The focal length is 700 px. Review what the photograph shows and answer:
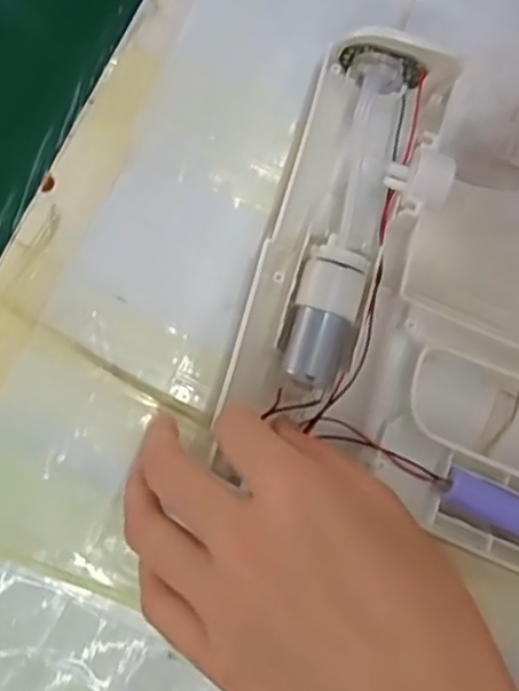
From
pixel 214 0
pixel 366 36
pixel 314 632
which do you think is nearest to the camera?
pixel 314 632

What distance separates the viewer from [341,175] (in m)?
0.327

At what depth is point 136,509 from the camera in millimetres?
268

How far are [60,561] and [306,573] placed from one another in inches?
5.03

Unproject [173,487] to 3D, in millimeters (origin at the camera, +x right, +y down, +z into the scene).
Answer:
(-33, 47, 265)

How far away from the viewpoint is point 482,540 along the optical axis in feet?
1.042

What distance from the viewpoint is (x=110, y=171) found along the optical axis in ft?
1.063

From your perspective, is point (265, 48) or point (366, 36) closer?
point (366, 36)

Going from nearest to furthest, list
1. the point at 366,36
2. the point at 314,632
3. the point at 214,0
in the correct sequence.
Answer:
the point at 314,632 → the point at 366,36 → the point at 214,0

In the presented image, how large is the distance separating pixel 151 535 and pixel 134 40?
232 millimetres

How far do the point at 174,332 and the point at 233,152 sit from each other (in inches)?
3.63

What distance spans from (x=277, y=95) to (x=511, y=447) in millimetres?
194

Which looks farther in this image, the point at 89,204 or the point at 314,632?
the point at 89,204

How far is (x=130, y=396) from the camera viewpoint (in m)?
0.323

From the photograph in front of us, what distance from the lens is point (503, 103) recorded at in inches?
13.72

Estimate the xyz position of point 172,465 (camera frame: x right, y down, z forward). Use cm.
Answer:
(-3.4, 4.0, 27.0)

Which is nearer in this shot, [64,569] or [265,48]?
[64,569]

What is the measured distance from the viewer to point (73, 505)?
0.314 metres

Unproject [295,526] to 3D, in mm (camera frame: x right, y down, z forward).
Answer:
(9, 52, 237)

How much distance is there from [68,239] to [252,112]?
11.1cm

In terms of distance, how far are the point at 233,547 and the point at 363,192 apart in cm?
17.3

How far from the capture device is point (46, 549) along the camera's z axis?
12.30 inches

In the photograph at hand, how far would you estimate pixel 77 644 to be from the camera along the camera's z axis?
31.5 cm
